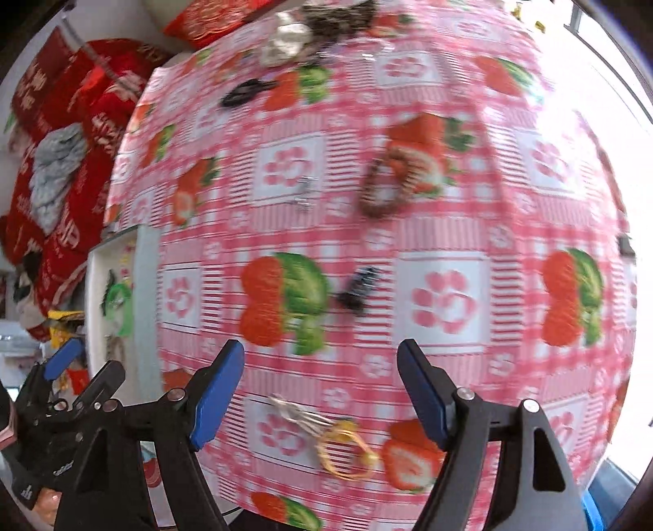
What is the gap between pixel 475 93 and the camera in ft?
0.532

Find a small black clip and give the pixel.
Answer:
(359, 289)

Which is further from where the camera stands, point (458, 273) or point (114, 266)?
point (114, 266)

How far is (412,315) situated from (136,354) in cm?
28.2

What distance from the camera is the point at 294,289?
7.97 inches

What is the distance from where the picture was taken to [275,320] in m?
0.205

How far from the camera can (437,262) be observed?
168 mm

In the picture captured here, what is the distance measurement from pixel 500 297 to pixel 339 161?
17.1 centimetres

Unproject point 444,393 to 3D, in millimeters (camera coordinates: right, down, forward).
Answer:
(42, 38, 70)

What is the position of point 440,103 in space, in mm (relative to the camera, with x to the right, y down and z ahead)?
(114, -166, 175)

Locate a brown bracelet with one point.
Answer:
(386, 188)

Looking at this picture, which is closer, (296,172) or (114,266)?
(296,172)

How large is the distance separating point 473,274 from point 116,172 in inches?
23.05

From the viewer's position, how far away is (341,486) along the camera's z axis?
0.557 feet

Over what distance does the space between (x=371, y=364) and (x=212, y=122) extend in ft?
1.114

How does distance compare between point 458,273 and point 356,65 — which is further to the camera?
point 356,65

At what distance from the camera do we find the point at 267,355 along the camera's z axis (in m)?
0.204

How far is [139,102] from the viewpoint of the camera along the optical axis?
347mm
